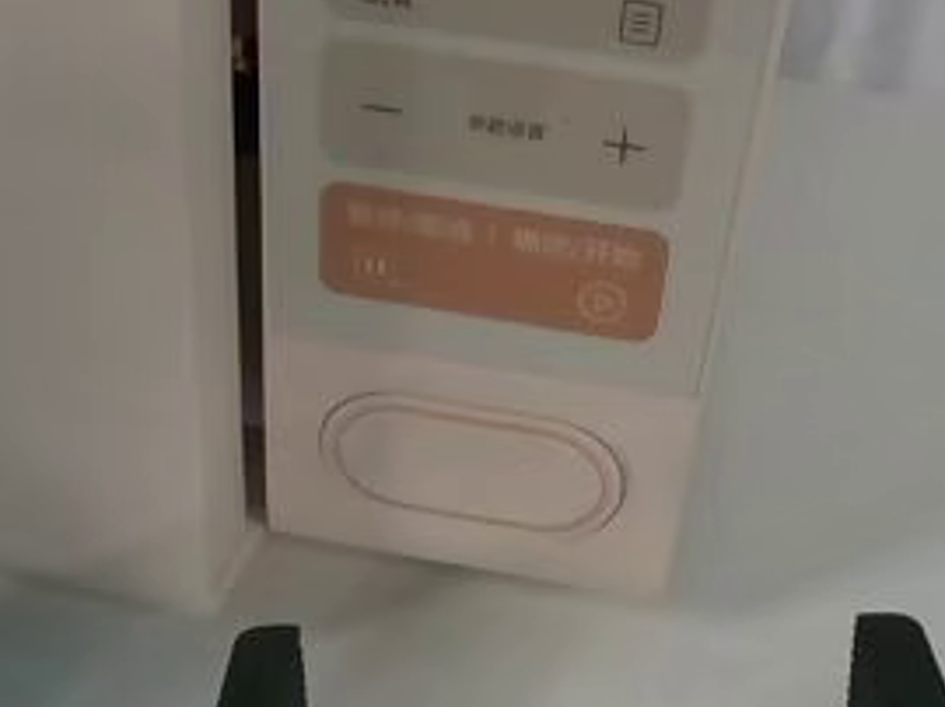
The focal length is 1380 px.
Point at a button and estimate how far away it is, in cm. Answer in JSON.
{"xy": [470, 463], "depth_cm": 26.1}
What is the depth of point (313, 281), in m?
0.244
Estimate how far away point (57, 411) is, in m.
0.261
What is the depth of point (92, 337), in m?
0.250
